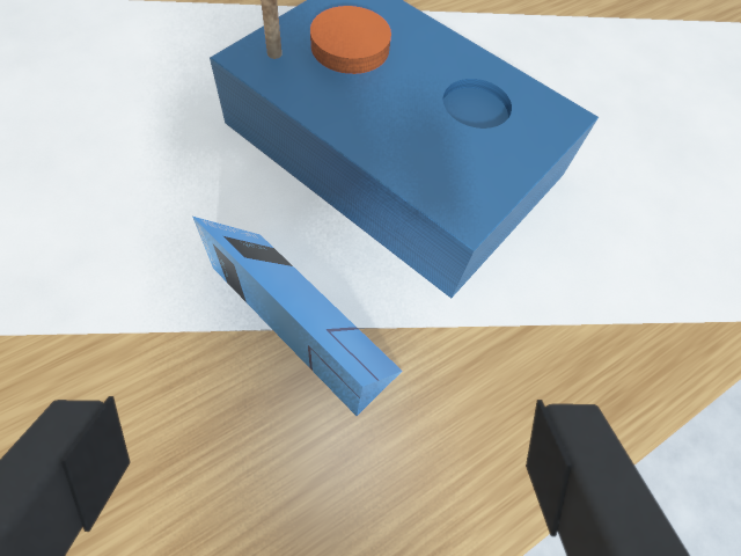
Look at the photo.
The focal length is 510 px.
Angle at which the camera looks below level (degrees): 61 deg
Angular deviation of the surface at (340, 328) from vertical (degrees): 34 deg
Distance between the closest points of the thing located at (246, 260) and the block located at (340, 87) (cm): 4 centimetres
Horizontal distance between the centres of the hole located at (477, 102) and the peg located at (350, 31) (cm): 7 centimetres
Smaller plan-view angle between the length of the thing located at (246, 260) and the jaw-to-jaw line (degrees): 44 deg
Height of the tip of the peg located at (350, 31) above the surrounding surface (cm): 1 centimetre
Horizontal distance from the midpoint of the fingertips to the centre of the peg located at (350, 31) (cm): 21 centimetres
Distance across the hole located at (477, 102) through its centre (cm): 4 centimetres
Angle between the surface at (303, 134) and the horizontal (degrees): 89 deg
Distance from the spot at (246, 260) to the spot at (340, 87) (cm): 10 centimetres
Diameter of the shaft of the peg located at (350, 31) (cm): 4 centimetres
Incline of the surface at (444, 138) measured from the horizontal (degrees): 0 deg
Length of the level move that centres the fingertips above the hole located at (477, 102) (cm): 19 centimetres
